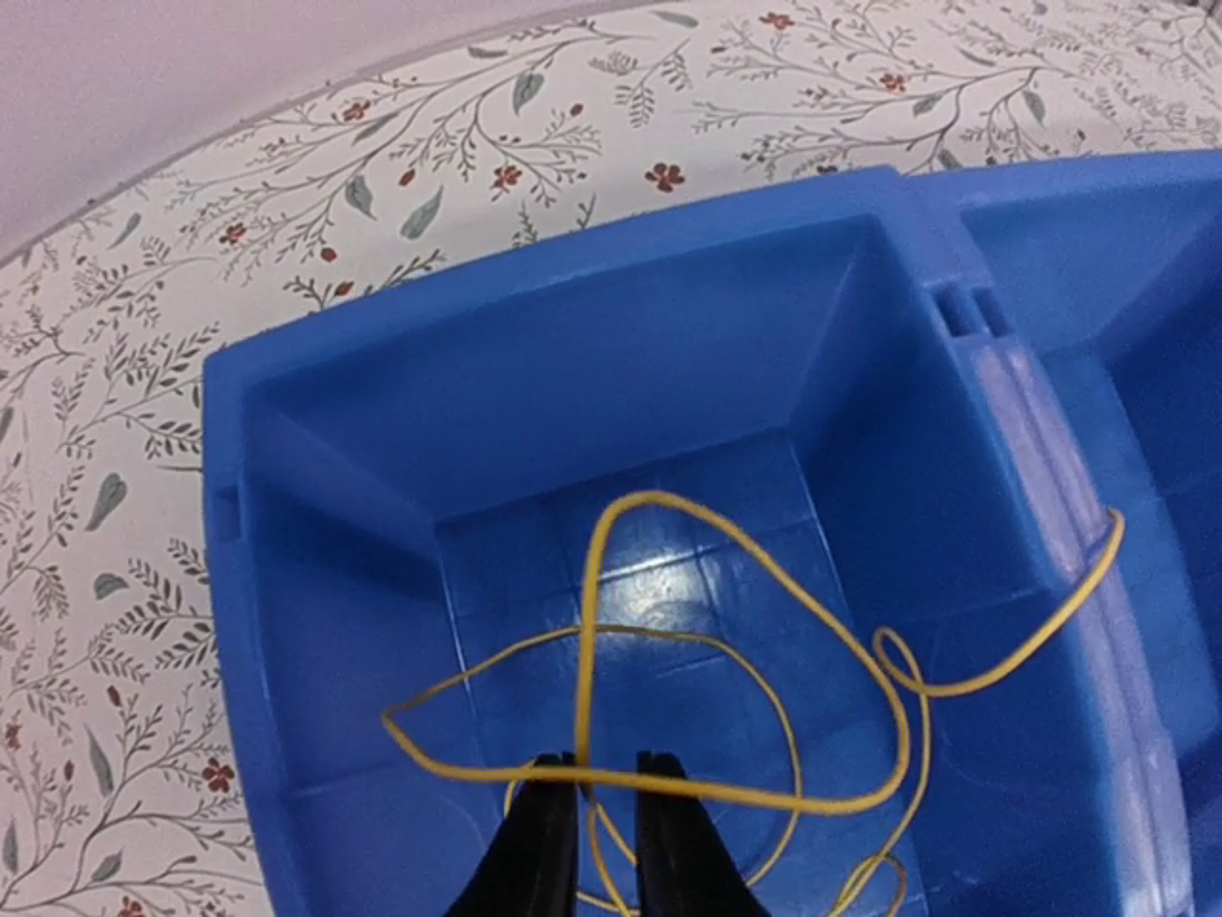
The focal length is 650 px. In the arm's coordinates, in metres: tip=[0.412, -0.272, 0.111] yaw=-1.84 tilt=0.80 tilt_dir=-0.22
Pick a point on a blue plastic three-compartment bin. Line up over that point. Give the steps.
Blue plastic three-compartment bin: pixel (909, 377)
Going straight down, the gripper lands at: (626, 731)
Error right in the image ≈ 0.062 m
Error up in the image ≈ 0.073 m
Image right, in the arm's axes = (cos(yaw), sin(yaw)) = (cos(-1.84), sin(-1.84)) = (-0.266, -0.964)
Image up, in the arm's axes = (-sin(yaw), cos(yaw)) = (0.964, -0.266)
Move = error right × image right + error up × image up = 0.062 × (-0.266, -0.964) + 0.073 × (0.964, -0.266) = (0.054, -0.079) m
Goal = tip + move = (0.412, -0.272) + (0.054, -0.079) = (0.466, -0.351) m
Length of the move = √(0.054² + (-0.079)²) = 0.096 m
Already lined up (within 0.02 m)? 0.096 ≥ 0.02, so no
